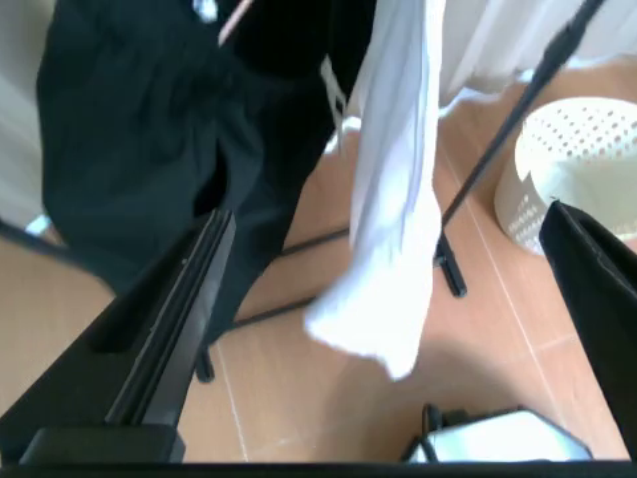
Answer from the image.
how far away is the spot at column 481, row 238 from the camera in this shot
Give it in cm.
About 125.5 centimetres.
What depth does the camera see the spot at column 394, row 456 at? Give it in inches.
About 43.3 inches.
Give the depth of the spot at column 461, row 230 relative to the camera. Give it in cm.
About 126.7 centimetres.
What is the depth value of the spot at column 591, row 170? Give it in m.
About 1.202 metres.
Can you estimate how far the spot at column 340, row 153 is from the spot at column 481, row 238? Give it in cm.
About 51.2 centimetres.
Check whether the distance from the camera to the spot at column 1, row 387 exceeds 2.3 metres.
Nope.
